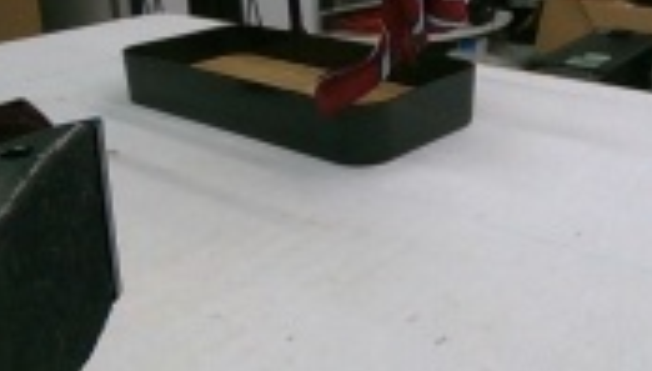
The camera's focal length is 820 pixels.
Please estimate how far the surface at (339,241) lies from the surface at (507,290). Report lengths in feet. Answer in a sentence. Answer: It's about 0.2 ft.
Depth estimate for the surface at (500,39), please. Report lengths in feet. Answer in a sentence. Answer: The camera is 10.9 ft from the surface at (500,39).
how far behind the surface at (627,69), depth-wise, is the surface at (571,28) (feet)? Tell me briefly. Answer: Roughly 3.4 ft.
